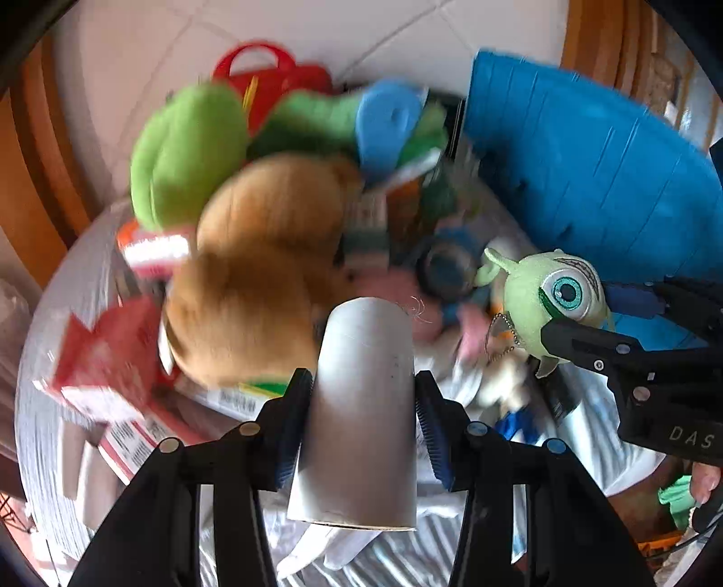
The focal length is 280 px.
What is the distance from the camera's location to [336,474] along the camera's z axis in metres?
0.079

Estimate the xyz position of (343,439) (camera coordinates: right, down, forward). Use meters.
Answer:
(-0.005, 0.048, 0.088)

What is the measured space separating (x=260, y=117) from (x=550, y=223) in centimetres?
50.6

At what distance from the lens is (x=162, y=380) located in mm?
233

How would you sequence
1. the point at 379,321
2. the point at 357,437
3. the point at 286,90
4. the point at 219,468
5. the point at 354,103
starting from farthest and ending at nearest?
1. the point at 286,90
2. the point at 354,103
3. the point at 379,321
4. the point at 357,437
5. the point at 219,468

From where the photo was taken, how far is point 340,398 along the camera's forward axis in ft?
0.327

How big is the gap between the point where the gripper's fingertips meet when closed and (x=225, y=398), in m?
0.166

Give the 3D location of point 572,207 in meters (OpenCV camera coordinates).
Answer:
(0.284, -0.126, 0.272)

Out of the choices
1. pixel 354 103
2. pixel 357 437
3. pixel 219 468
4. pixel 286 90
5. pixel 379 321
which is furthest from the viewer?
pixel 286 90

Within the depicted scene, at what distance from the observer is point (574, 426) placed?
0.212 metres

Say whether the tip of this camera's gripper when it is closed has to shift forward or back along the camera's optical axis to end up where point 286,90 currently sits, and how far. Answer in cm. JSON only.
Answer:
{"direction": "forward", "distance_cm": 27.0}

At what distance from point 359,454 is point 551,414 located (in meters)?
0.261

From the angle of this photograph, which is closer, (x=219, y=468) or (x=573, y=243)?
(x=219, y=468)

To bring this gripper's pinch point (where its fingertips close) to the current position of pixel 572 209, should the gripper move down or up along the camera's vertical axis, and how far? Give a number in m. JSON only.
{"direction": "up", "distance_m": 0.158}

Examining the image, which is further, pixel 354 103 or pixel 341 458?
pixel 354 103

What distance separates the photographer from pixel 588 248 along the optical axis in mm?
257

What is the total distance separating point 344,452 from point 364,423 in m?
0.013

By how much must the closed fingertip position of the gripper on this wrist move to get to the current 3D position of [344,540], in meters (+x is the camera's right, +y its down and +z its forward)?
(-0.011, 0.155, 0.029)

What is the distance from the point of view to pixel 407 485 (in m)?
0.081

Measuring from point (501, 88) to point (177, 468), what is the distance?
0.575 meters

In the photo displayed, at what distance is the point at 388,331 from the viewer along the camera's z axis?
0.120 meters

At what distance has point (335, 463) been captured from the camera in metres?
0.082

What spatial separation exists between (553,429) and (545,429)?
1.2 centimetres

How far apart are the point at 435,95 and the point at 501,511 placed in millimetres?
703

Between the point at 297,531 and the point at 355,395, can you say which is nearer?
the point at 355,395

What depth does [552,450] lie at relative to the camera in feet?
0.210

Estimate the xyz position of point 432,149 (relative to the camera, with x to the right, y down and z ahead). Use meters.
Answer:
(0.077, -0.160, 0.253)
